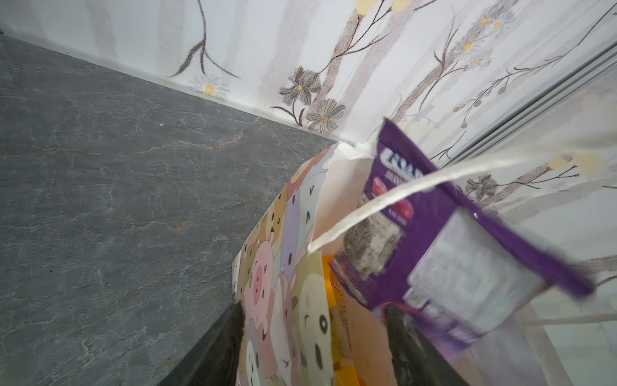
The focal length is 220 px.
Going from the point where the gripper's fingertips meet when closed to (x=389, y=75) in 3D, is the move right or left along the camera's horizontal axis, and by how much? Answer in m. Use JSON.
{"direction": "right", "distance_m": 0.185}

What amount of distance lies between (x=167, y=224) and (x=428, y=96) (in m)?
0.671

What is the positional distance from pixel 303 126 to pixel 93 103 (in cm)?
41.3

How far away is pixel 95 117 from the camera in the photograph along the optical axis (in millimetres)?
325

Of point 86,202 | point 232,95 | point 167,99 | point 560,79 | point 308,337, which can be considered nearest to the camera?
point 308,337

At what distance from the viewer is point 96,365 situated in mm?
213

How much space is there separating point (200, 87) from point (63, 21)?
0.661 ft

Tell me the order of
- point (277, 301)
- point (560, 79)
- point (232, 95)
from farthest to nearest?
1. point (560, 79)
2. point (232, 95)
3. point (277, 301)

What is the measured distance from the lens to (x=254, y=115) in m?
0.495

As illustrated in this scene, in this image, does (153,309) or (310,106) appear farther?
(310,106)

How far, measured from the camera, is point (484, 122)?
725 mm

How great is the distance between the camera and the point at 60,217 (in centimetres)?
25.3

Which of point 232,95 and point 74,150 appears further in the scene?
point 232,95

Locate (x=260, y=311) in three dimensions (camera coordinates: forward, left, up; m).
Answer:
(0.161, 0.042, -0.084)

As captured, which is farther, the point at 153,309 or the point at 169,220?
the point at 169,220

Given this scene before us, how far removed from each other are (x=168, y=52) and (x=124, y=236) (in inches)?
13.01

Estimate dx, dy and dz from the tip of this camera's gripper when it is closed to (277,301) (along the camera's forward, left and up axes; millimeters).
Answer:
(41, 23, -14)

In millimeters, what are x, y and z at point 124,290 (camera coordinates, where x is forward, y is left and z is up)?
(248, 222, -108)

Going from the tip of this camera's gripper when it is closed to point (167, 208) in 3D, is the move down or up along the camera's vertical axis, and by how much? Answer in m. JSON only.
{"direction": "up", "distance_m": 0.027}

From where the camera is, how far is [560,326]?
588 millimetres

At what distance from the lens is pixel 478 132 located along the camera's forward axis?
0.765 metres

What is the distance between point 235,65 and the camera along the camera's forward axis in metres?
0.448

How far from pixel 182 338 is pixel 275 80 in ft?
1.529

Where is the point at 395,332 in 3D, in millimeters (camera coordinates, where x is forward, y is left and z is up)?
(83, -31, -51)

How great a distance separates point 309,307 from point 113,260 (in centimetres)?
28.8

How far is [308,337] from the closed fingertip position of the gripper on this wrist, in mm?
10

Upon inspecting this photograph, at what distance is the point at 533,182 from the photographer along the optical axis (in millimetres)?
666
